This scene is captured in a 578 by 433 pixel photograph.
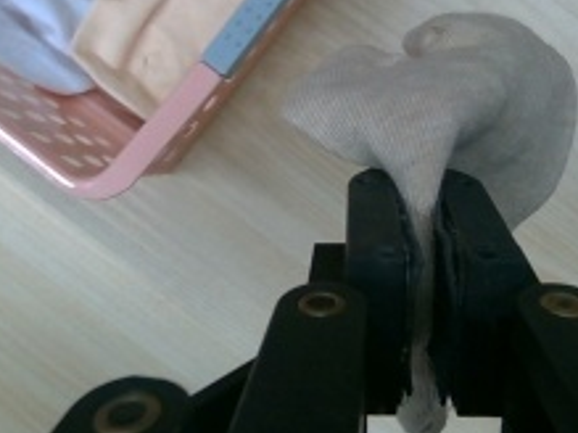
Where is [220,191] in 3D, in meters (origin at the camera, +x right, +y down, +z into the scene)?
(-0.033, -0.013, 0.293)

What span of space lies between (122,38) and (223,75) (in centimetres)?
10.3

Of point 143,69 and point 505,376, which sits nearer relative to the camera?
point 505,376

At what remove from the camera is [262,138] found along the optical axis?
0.289m

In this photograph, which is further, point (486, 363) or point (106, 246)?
point (106, 246)

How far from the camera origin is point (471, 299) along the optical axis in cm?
7.5

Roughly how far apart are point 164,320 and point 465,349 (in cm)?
24.3

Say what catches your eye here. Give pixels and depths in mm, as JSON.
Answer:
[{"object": "beige sock", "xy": [463, 114], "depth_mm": 106}]

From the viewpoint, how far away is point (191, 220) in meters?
0.297

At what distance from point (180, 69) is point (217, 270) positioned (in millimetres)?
100

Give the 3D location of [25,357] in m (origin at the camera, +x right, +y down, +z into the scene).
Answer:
(-0.133, 0.071, 0.315)

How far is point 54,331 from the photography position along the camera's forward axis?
1.021 feet

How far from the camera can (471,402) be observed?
0.261 feet

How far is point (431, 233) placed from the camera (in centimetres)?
9.5

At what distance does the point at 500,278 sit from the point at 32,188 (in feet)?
0.925

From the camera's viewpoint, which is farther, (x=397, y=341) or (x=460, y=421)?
(x=460, y=421)

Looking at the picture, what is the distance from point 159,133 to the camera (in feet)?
0.680

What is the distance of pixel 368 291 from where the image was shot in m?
0.079
